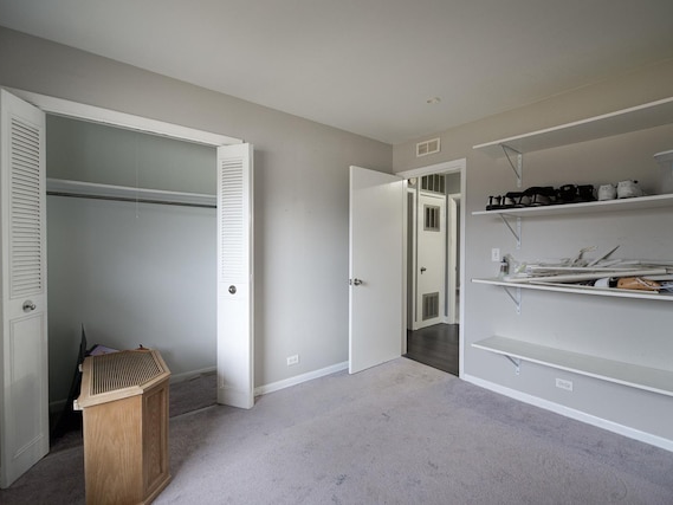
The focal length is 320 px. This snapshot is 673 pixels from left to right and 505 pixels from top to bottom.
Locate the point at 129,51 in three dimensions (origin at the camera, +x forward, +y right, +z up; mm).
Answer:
(2083, -1308, 1278)

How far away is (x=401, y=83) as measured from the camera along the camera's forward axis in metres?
2.35

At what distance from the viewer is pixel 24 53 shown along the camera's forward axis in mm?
1943

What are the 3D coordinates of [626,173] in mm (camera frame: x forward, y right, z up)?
(2091, 2003, 547)

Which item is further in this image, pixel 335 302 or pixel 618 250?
pixel 335 302

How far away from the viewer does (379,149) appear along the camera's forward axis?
12.2 ft

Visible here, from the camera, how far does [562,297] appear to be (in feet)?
7.85

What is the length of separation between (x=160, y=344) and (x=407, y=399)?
2417 millimetres

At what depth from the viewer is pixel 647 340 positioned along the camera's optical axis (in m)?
2.02

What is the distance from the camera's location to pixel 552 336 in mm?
2454

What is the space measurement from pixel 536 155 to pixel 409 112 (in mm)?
1141

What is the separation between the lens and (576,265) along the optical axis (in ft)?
7.35

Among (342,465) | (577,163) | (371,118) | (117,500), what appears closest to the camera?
(117,500)

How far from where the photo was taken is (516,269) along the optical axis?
2.63 meters

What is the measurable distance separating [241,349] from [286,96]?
82.6 inches

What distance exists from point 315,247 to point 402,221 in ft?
3.82

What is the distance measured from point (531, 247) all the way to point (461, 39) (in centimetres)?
168

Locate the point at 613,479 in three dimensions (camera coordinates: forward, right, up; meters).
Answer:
(1.71, 1.56, -1.27)

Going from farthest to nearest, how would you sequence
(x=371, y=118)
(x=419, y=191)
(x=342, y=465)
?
(x=419, y=191) → (x=371, y=118) → (x=342, y=465)

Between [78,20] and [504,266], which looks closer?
[78,20]

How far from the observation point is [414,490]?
169 cm

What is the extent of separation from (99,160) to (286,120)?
1672 millimetres

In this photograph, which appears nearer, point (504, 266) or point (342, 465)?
point (342, 465)
